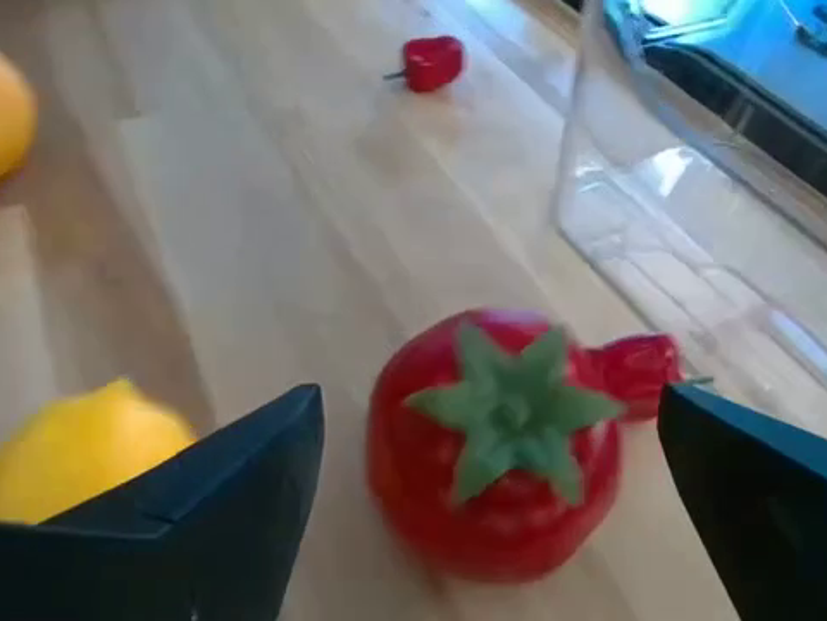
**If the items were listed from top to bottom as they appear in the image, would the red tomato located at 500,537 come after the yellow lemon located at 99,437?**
Yes

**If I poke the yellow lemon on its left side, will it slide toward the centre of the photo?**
Yes

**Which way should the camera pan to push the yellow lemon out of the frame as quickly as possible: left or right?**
Right

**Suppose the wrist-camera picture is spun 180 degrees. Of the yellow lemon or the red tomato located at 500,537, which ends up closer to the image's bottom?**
The yellow lemon

